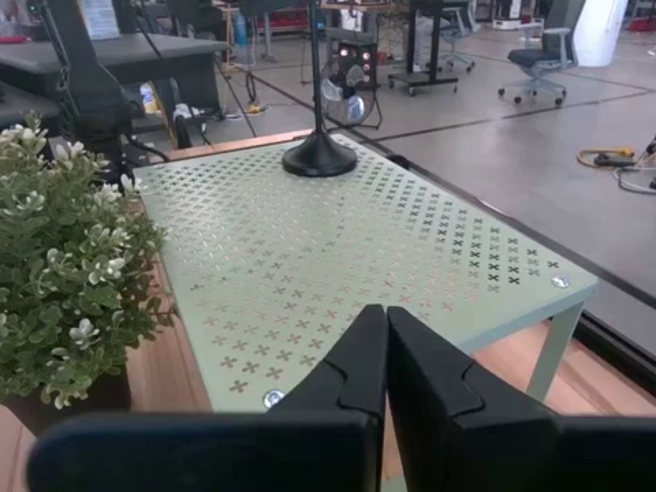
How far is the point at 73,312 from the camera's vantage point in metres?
0.244

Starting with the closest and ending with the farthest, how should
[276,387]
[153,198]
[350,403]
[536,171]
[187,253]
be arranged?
[350,403] < [276,387] < [187,253] < [153,198] < [536,171]

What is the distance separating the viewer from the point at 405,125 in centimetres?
370.1

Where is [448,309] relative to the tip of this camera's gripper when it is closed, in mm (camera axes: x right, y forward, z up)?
(48, 119, -14)

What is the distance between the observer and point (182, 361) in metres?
0.396

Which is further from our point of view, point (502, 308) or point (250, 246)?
point (250, 246)

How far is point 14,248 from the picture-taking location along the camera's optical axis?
22.4cm

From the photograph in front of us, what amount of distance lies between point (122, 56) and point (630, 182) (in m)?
2.825

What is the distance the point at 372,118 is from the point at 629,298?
8.860 ft

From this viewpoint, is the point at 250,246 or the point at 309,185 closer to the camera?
the point at 250,246

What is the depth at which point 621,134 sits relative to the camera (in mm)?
3315

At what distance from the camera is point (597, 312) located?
1650 millimetres

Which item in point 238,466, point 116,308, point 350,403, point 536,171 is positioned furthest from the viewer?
point 536,171

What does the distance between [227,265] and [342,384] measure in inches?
8.35

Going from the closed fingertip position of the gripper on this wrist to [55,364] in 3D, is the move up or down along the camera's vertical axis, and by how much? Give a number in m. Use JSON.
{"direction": "down", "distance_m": 0.041}

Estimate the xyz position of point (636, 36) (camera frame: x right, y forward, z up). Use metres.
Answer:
(4.088, 5.691, 2.784)

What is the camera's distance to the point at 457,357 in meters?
0.074

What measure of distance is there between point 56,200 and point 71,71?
426 millimetres

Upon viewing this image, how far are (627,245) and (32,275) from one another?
7.852 feet

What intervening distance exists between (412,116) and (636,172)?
1.802 metres

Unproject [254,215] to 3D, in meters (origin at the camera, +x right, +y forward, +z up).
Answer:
(-0.053, 0.324, 0.022)

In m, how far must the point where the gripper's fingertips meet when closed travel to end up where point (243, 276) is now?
0.163

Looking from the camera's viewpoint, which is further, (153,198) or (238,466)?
(153,198)

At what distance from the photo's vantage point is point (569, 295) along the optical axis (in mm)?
238

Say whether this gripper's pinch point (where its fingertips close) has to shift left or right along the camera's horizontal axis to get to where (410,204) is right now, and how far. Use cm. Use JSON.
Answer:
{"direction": "right", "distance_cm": 4.8}

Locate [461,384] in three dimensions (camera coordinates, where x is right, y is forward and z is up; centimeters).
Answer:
(2.0, 6.5, -2.1)

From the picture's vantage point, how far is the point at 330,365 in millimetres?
72
